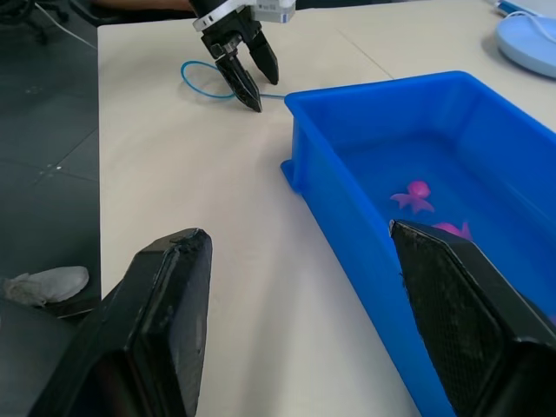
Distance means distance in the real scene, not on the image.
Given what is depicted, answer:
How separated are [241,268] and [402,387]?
0.13 m

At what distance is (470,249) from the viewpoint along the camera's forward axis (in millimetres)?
69

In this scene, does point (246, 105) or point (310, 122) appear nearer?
point (310, 122)

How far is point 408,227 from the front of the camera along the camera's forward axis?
0.287 feet

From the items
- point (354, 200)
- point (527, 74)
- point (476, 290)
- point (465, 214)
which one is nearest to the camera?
point (476, 290)

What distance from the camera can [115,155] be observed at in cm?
33.1

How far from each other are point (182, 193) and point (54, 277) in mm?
818

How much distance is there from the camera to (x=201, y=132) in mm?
358

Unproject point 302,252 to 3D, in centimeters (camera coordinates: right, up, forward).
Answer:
(1.9, -3.7, 26.8)

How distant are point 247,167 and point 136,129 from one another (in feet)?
0.43

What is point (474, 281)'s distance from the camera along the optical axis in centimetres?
6.1

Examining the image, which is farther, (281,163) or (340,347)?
(281,163)

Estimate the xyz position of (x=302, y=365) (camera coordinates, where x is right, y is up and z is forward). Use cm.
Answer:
(1.6, -10.2, 21.6)

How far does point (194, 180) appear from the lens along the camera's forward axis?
31.3cm

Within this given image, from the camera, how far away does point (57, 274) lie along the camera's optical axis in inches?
35.88

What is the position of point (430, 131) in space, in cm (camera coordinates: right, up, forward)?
(15.7, 7.7, 35.0)

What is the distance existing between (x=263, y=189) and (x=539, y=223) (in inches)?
9.19

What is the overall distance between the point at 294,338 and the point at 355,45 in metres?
0.45

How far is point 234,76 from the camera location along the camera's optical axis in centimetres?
36.2

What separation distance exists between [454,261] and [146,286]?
0.06m

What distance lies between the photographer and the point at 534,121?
27.5 centimetres

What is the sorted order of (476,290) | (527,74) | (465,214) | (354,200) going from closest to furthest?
1. (476,290)
2. (354,200)
3. (465,214)
4. (527,74)

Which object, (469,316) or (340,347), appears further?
(340,347)
